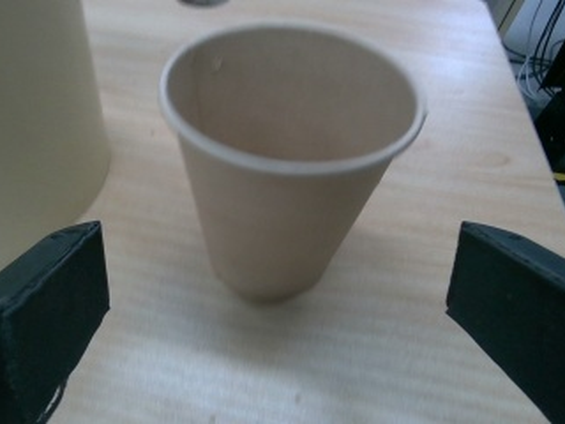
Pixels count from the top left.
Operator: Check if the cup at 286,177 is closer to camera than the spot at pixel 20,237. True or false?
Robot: True
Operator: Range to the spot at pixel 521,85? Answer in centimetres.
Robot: Approximately 148 centimetres
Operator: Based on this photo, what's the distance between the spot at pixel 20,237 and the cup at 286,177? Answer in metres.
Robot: Approximately 0.12 metres
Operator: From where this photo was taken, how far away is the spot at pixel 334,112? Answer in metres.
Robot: Approximately 0.15 metres
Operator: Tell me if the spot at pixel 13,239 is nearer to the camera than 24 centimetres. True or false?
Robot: True
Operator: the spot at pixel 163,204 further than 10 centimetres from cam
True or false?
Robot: True
